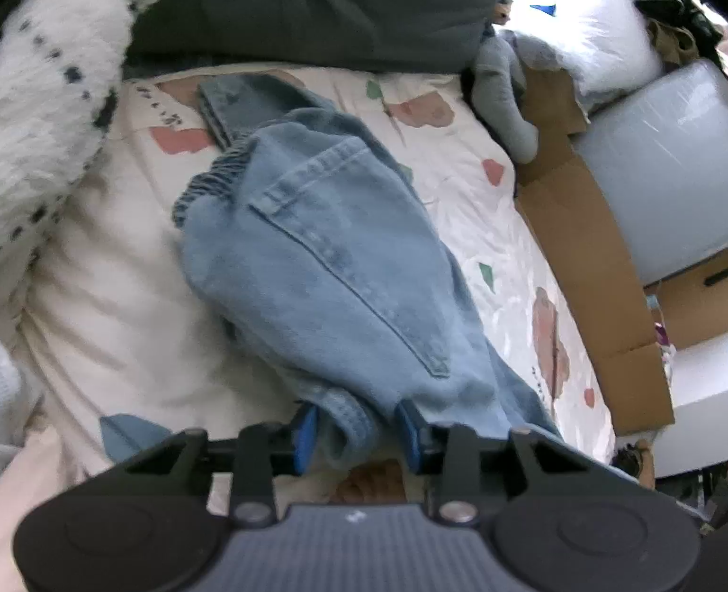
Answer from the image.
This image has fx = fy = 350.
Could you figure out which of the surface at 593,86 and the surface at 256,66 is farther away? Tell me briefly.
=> My answer is the surface at 593,86.
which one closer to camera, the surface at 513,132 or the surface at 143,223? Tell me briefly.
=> Pretty sure it's the surface at 143,223.
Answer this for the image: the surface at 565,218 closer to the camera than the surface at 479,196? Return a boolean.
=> False
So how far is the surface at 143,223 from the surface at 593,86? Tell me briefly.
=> Best guess: 90.4 centimetres.
